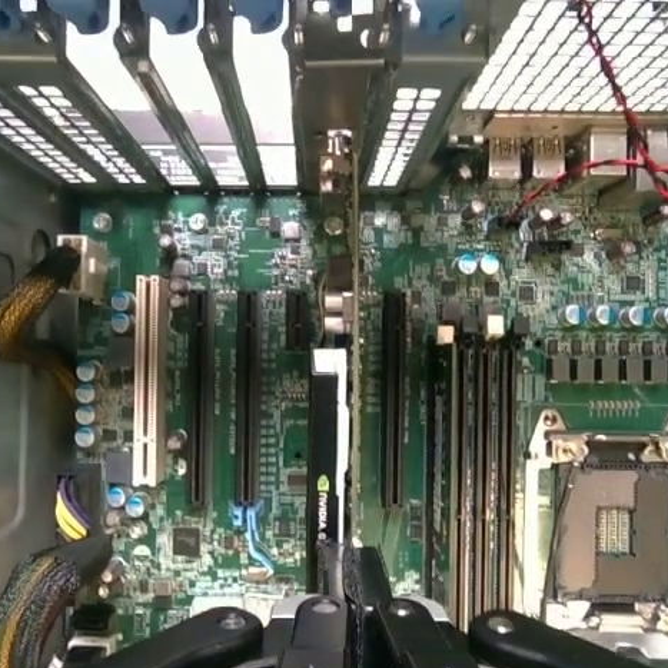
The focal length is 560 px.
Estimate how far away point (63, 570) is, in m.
0.17
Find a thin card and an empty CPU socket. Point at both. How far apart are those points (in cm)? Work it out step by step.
Thin card: pixel (331, 444), depth ≈ 16.9 cm
Empty CPU socket: pixel (614, 529), depth ≈ 23.6 cm
Difference in the image plane ≈ 13.2 cm
Depth difference = 23.6 - 16.9 = 6.7 cm
Straight-line distance = sqrt(difference in the image plane^2 + depth difference^2) = sqrt(13.2^2 + 6.7^2) = 14.8 cm
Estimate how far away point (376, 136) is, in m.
0.18
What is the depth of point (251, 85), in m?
0.15
